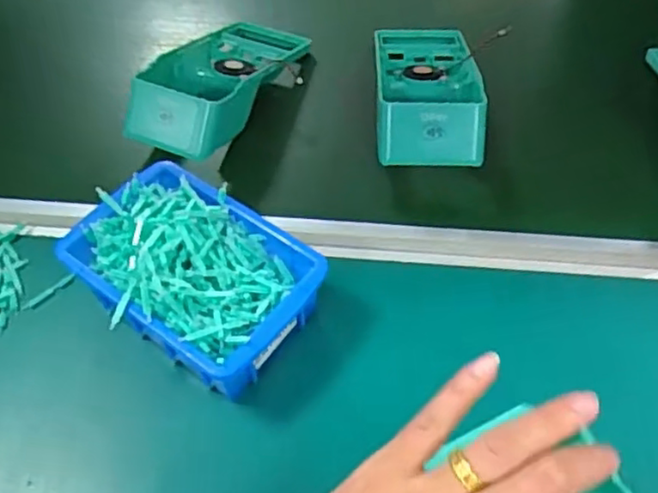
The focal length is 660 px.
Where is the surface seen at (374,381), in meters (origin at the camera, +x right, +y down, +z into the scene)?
(0.027, 0.082, 0.402)

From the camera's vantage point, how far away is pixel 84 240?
0.39 metres

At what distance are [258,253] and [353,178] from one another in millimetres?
126

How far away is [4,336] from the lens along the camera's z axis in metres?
0.41

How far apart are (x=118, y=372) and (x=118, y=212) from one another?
0.10 meters

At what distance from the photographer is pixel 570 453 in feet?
0.91

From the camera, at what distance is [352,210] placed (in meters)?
0.48

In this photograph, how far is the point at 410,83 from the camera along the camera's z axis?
0.54 m

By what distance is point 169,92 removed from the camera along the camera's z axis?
480mm

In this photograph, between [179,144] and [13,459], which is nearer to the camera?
[13,459]

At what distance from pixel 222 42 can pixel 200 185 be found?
0.689ft

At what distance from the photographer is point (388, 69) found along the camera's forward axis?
550 mm

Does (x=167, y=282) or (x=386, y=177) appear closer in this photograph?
(x=167, y=282)

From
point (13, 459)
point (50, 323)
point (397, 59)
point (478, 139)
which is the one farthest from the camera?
point (397, 59)

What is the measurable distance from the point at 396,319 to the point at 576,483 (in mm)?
170

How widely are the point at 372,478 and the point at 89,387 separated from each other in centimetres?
19.5

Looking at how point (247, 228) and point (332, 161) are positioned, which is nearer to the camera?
point (247, 228)

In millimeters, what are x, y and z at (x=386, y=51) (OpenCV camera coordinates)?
(50, -167, 565)

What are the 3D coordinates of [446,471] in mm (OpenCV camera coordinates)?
(48, 92, 271)

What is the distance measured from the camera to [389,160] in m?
0.48

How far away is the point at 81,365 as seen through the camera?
1.299 feet

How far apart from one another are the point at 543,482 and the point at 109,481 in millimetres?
233

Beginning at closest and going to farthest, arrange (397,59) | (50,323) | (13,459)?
(13,459) → (50,323) → (397,59)
